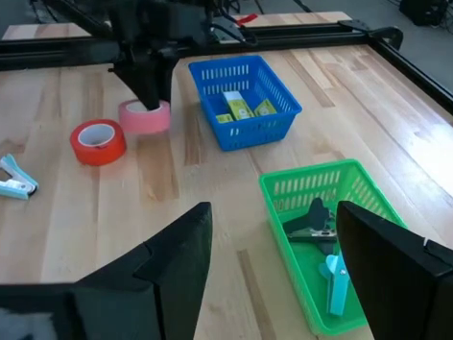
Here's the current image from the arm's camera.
Input: In normalised coordinates running from -1 at the left edge to +1 at the right edge, is the green basket @ 336,182's horizontal coordinate negative or positive?
[a] positive
[b] negative
Output: a
Input: Would the red tape roll @ 97,137 appear on the left or right if this photo were shown mirrored?
[a] right
[b] left
Output: a
